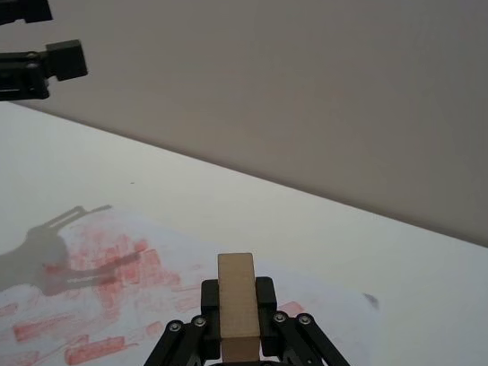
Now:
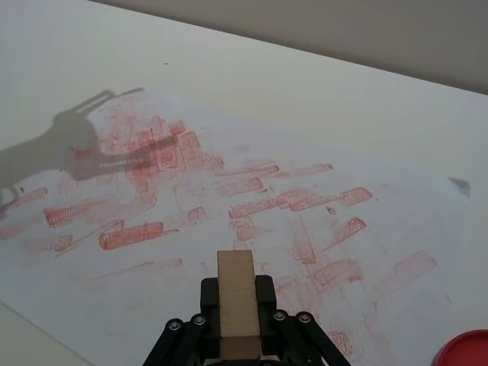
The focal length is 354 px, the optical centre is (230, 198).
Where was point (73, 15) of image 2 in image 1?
[51, 133]
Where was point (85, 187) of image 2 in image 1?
[54, 302]
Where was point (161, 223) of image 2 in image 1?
[122, 338]
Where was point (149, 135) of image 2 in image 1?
[115, 251]
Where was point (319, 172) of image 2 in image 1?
hidden
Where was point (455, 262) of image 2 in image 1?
out of view
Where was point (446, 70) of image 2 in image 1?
[362, 196]
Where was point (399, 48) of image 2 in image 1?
[326, 178]
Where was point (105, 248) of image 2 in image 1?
[69, 363]
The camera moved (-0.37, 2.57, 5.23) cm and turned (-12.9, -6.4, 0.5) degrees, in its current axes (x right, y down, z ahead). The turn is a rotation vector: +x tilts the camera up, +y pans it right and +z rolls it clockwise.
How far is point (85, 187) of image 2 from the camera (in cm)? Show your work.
In image 1: (54, 302)
Lens distortion: small
Without the rotation = (54, 302) rotated by (12.9, 6.4, -0.5) degrees = (107, 218)
Parallax in y = 218 - 187 = 31 px
Pixels from centre = 218 - 198 = 20 px
Depth = (focal length · move down - pixels from centre · move ahead) / parallax = (354 · 2.57 - 20 · 5.23) / 31 = (909.78 - 104.6) / 31 = 805.18 / 31 = 26.0 cm
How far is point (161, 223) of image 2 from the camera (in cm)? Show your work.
In image 1: (122, 338)
Lens distortion: small
Without the rotation = (122, 338) rotated by (12.9, 6.4, -0.5) degrees = (170, 250)
Parallax in y = 250 - 223 = 27 px
Pixels from centre = 250 - 198 = 52 px
Depth = (focal length · move down - pixels from centre · move ahead) / parallax = (354 · 2.57 - 52 · 5.23) / 27 = (909.78 - 271.96) / 27 = 637.82 / 27 = 23.6 cm
